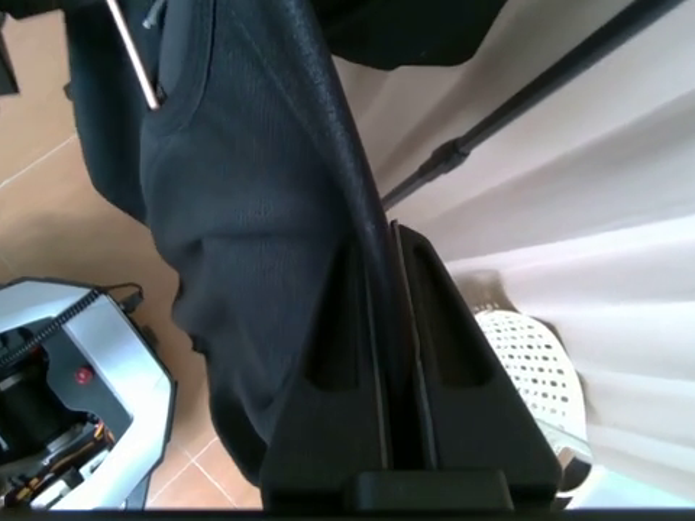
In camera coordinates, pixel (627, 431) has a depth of 109.5 cm.
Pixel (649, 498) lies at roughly 117.9 cm from the camera.
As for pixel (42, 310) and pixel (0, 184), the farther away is pixel (0, 184).
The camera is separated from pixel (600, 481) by 134.9 cm.
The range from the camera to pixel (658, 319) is 76.3 cm.
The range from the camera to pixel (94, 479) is 88.7 cm.
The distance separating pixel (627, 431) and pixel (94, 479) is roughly 116.6 cm.
